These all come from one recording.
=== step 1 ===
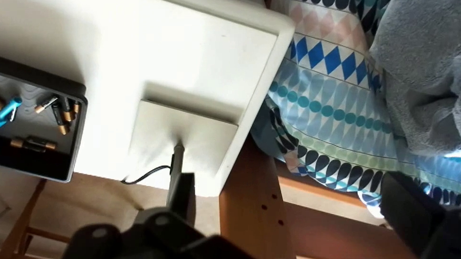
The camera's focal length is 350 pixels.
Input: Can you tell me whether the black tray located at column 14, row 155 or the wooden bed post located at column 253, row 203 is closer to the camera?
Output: The black tray
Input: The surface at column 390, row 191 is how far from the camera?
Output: 0.153m
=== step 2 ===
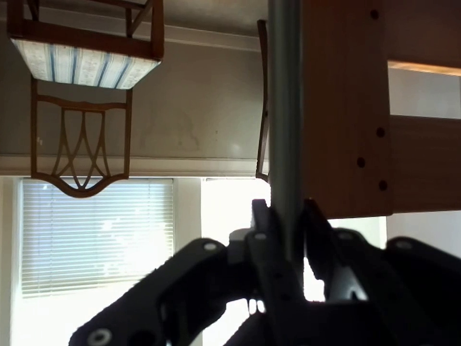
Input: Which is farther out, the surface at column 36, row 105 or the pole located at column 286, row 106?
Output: The surface at column 36, row 105
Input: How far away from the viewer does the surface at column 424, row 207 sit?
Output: 0.461m
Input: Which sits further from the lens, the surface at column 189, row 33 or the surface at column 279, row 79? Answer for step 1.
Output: The surface at column 279, row 79
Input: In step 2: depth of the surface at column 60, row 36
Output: 1.089m
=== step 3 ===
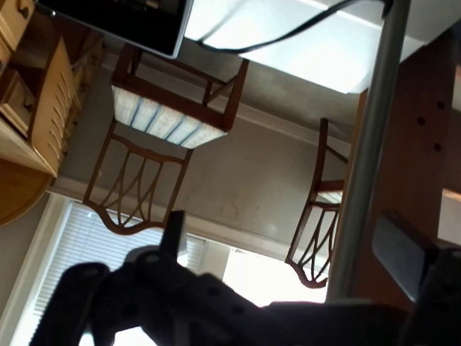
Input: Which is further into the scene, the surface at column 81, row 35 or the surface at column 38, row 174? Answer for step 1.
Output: The surface at column 38, row 174
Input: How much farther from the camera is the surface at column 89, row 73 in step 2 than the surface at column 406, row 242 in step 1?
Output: 1.166m
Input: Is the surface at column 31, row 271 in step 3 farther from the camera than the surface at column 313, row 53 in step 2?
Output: Yes
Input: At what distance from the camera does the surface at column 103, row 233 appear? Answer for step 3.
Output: 1.682m
